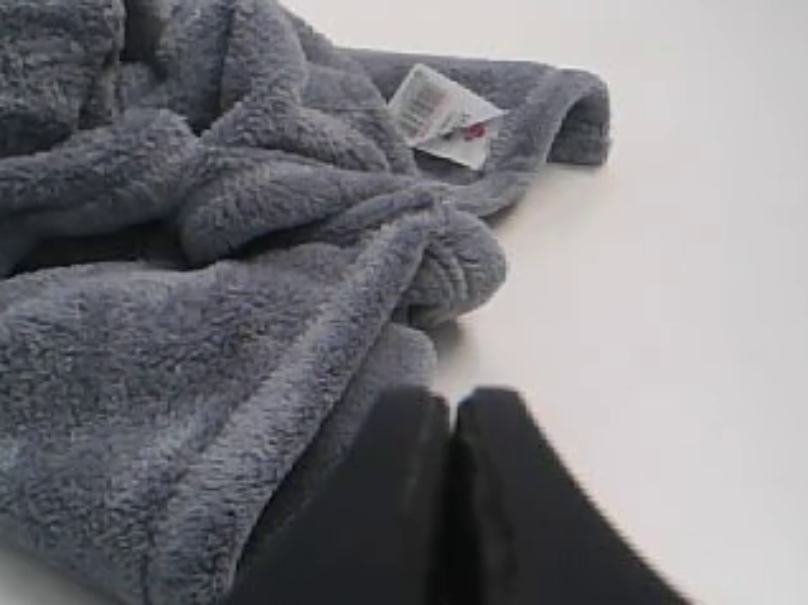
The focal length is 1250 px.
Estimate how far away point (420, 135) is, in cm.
47.1
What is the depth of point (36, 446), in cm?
32.3
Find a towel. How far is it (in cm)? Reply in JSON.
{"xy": [100, 242], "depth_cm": 38.0}
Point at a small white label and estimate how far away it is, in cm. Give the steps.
Location: (440, 115)
Edge pixels: (394, 94), (489, 142)
Size in the image = sqrt((489 - 394)^2 + (142 - 94)^2) = 106 px
Actual size: about 4.1 cm
Depth = focal length * actual size / size in the image = 1250 * 4.1 / 106 = 48.3 cm
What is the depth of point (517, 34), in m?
0.590
